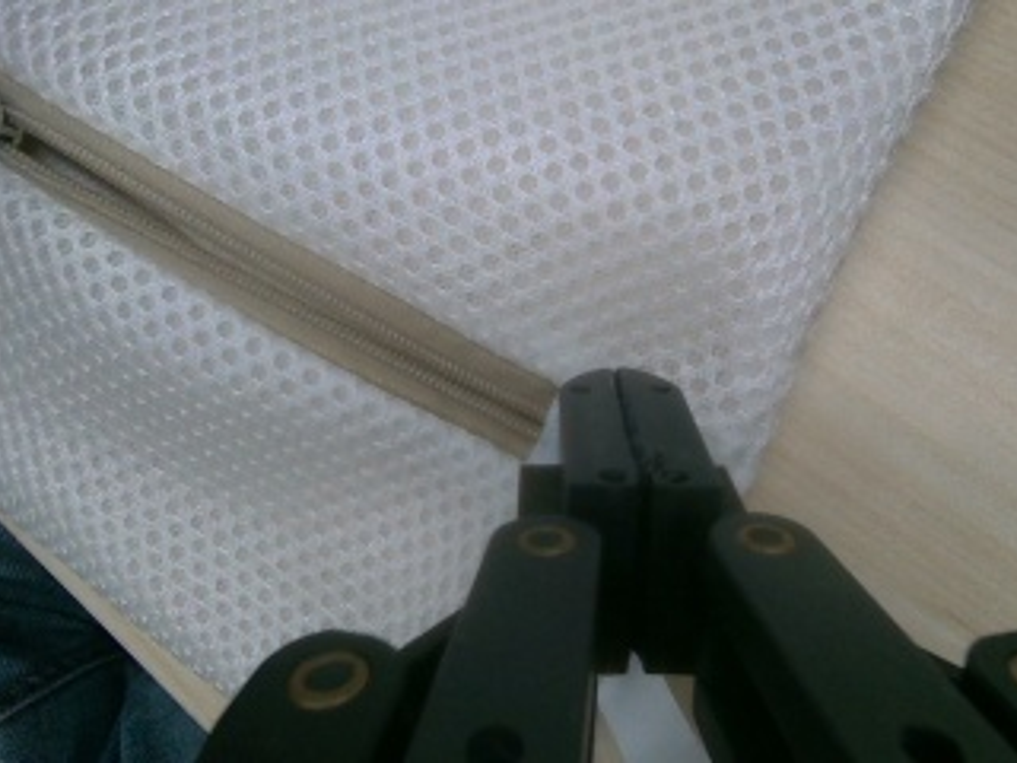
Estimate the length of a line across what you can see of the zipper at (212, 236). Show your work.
True size ≈ 1.4 cm
Opposite edges: (190, 277), (229, 208)
Apparent size = √((229 - 190)² + (277 - 208)²) = 79 px
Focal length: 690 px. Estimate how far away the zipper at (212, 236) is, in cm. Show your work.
Distance = focal length × true size / apparent size = 690 × 1.4 / 79 = 12.2 cm
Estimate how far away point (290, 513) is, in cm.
12.1
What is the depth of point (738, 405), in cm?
10.8
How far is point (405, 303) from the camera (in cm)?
11.8
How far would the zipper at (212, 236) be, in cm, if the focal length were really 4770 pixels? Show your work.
Distance = focal length × true size / apparent size = 4770 × 1.4 / 79 = 84.5 cm
